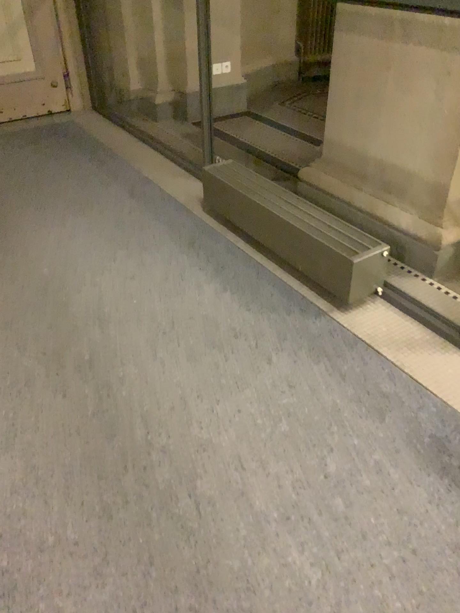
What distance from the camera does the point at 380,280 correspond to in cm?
220

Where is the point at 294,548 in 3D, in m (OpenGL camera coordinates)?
(0.17, -0.66, -1.35)

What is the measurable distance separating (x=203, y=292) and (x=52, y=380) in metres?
0.77

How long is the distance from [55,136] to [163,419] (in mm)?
3238

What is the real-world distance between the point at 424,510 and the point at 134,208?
226cm

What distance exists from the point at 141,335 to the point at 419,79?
1.63 metres

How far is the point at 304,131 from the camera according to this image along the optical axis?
164 inches

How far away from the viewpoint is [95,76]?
15.0ft

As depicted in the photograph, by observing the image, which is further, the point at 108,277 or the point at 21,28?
the point at 21,28

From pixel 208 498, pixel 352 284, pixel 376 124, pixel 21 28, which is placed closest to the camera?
pixel 208 498

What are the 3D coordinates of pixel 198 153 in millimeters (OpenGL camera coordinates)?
(-189, 921, -3189)

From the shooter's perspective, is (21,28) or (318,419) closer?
(318,419)

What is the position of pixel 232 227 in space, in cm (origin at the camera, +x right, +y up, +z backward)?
(2, 39, -274)

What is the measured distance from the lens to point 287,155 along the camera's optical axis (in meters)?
3.72

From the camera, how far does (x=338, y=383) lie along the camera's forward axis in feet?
6.02

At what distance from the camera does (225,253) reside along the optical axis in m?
2.57

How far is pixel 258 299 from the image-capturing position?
226cm

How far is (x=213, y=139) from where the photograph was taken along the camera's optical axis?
392 centimetres

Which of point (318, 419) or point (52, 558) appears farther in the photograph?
point (318, 419)

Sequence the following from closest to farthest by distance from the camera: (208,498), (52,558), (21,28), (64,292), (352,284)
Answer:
(52,558) → (208,498) → (352,284) → (64,292) → (21,28)

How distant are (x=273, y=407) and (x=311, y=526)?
1.44ft

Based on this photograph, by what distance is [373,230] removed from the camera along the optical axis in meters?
2.58

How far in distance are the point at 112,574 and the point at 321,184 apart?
7.40 ft
